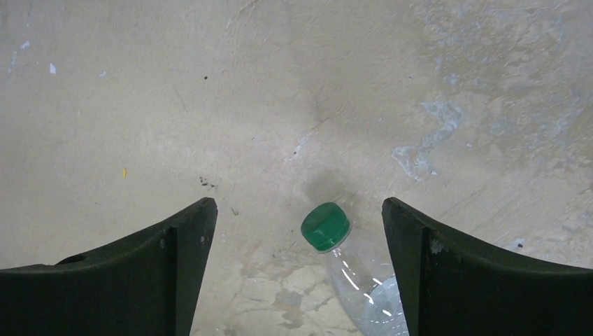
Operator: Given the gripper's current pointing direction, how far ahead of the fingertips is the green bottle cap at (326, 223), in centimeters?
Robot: 1.5
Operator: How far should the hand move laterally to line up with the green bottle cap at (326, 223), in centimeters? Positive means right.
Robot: 1.7
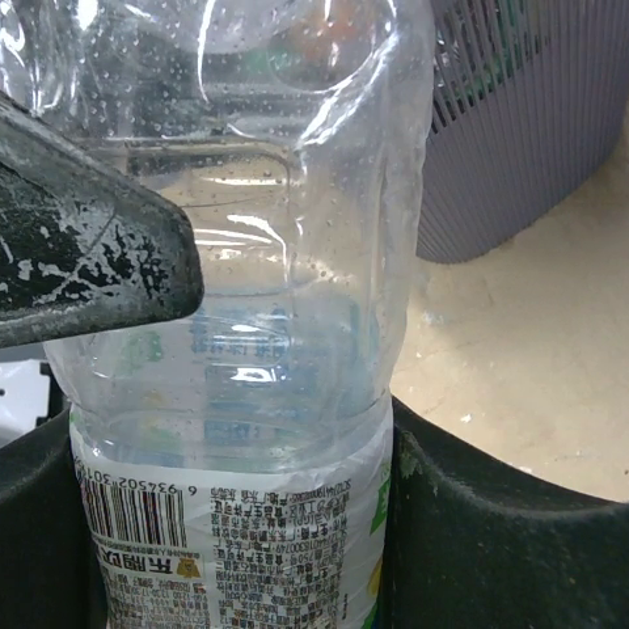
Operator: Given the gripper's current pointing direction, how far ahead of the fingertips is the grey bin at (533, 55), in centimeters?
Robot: 19.1
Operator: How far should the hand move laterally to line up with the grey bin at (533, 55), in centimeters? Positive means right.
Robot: 14.3
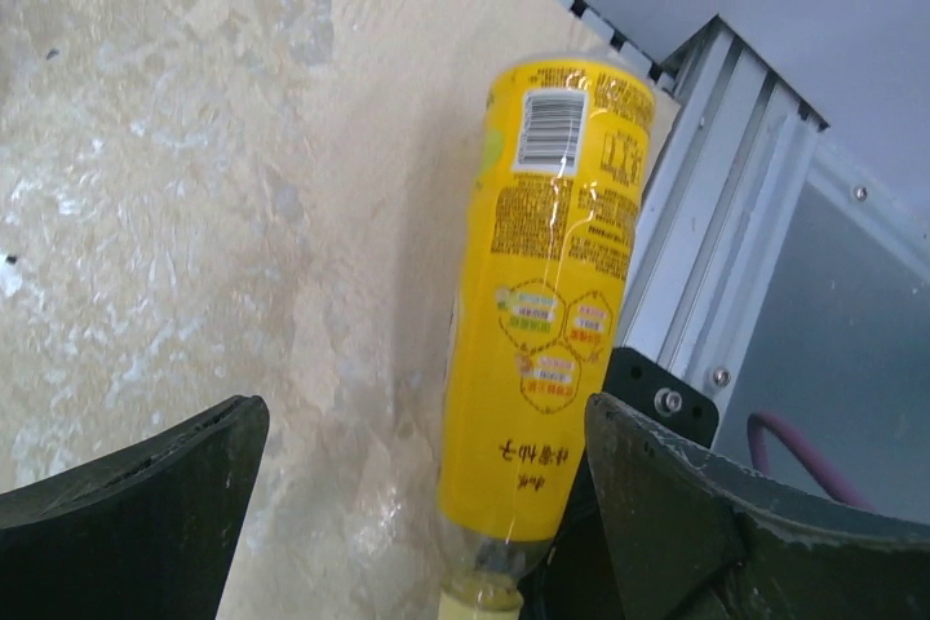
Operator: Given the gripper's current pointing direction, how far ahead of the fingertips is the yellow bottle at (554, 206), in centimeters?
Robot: 7.2
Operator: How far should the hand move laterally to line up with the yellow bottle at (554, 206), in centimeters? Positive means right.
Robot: 4.2
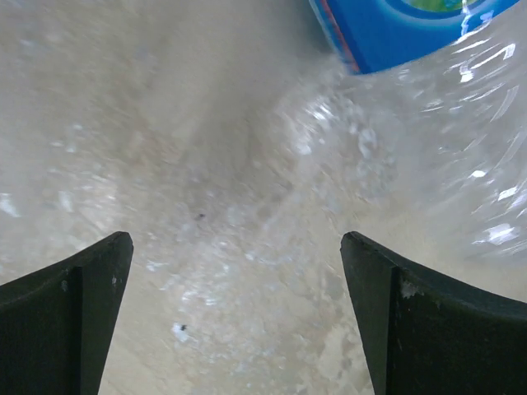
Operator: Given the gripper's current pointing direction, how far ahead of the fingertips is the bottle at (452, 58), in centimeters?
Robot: 7.4
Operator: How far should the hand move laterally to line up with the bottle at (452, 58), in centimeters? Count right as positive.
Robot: 10.1
